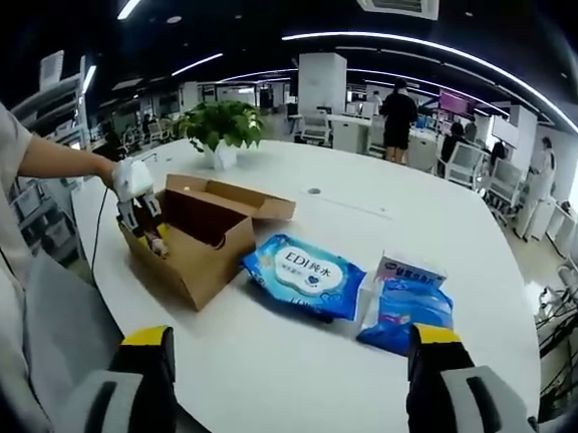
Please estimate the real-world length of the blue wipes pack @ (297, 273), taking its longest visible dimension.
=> 17.3 centimetres
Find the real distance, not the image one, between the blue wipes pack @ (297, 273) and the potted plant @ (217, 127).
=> 65.7 centimetres
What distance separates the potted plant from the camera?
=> 68.2 centimetres
